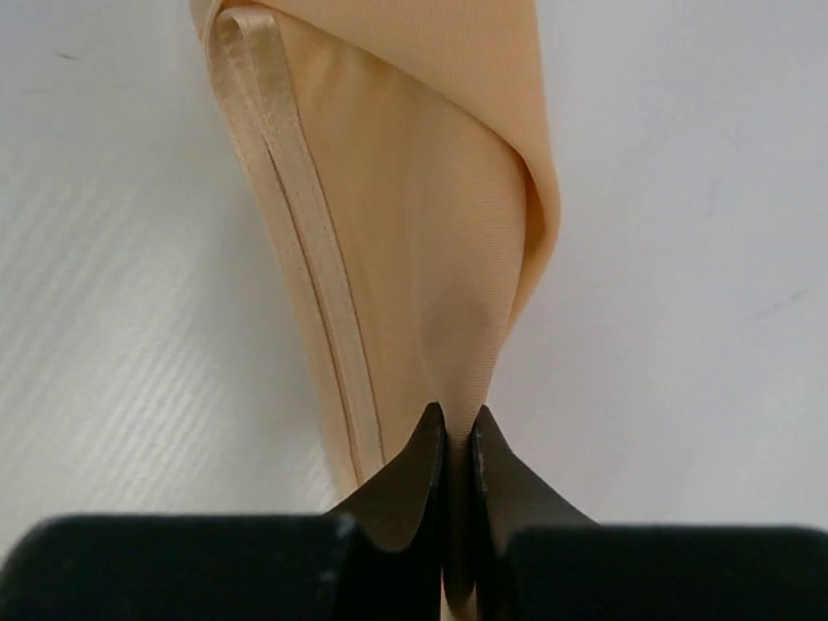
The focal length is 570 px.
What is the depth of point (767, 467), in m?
0.257
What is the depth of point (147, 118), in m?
0.157
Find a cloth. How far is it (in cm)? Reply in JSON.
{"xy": [386, 122], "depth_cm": 15.7}
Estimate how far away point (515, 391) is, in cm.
20.9
